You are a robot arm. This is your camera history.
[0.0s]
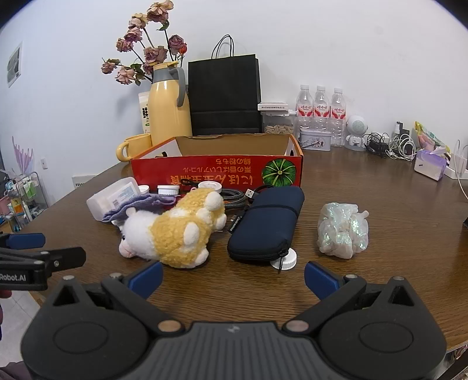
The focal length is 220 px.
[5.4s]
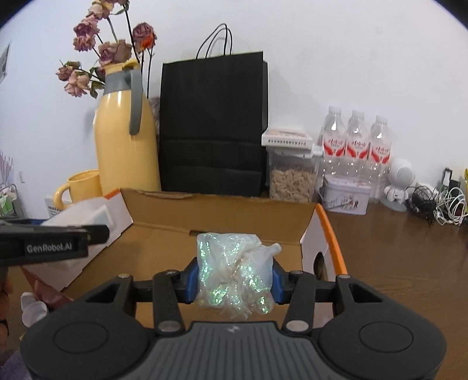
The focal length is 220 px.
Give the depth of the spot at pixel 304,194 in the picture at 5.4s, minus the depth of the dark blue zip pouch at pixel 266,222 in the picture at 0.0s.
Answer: 0.203 metres
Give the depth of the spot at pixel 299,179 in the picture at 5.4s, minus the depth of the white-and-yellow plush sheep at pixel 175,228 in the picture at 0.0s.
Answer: 0.228 metres
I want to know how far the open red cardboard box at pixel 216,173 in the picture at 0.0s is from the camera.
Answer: about 0.377 metres
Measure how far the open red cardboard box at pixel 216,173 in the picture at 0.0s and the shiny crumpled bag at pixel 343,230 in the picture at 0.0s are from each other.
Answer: about 0.241 metres
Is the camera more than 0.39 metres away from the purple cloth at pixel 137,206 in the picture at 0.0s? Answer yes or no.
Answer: no
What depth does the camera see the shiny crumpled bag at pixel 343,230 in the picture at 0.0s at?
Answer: about 0.205 metres
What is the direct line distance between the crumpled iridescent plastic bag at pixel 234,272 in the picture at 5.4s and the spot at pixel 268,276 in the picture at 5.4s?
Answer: about 0.018 metres
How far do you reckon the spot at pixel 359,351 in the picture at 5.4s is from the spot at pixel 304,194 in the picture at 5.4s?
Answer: about 0.423 metres
